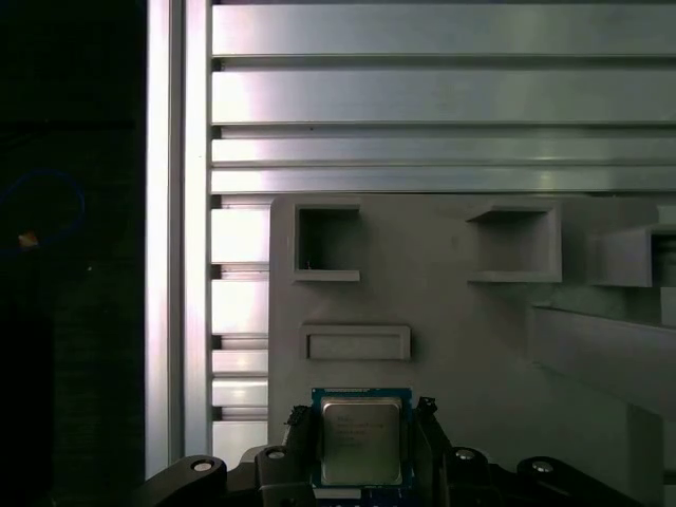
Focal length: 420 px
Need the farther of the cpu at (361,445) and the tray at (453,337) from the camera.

tray

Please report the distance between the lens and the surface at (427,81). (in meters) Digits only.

0.241

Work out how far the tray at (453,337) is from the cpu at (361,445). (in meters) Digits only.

0.099

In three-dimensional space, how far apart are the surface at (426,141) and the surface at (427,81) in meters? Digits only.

0.034

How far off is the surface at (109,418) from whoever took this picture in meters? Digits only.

1.079

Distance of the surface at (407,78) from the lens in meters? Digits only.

0.242

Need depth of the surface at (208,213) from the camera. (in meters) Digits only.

0.240

